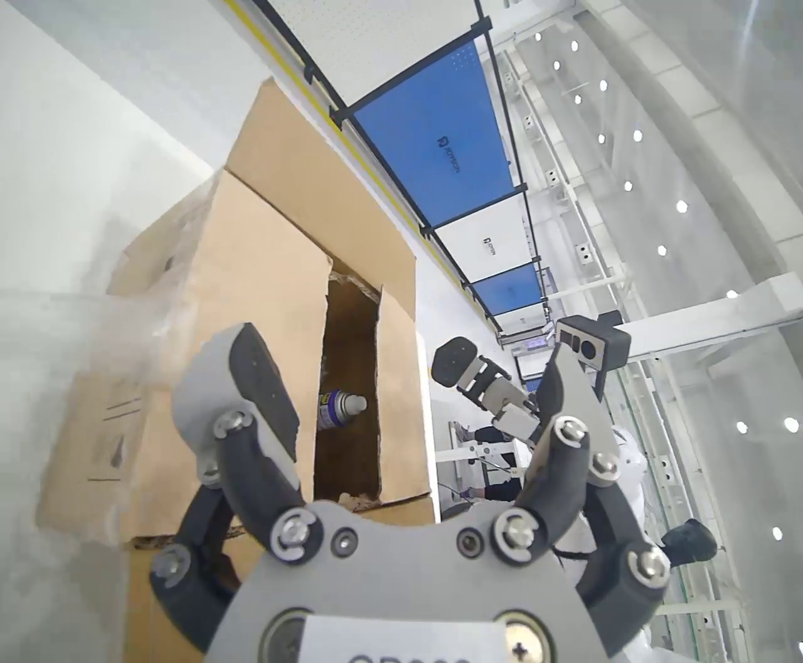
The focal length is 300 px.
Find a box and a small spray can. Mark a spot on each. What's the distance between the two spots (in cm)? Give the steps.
Box: at (251, 295), depth ≈ 20.7 cm
Small spray can: at (339, 409), depth ≈ 32.5 cm
Offset across the image ≈ 11.5 cm
Depth offset = 32.5 - 20.7 = 11.8 cm
Total distance = sqrt(offset across the image^2 + depth offset^2) = sqrt(11.5^2 + 11.8^2) = 16.5 cm
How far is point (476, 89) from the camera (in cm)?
203.2
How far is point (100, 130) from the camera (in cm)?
27.6
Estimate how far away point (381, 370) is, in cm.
33.3
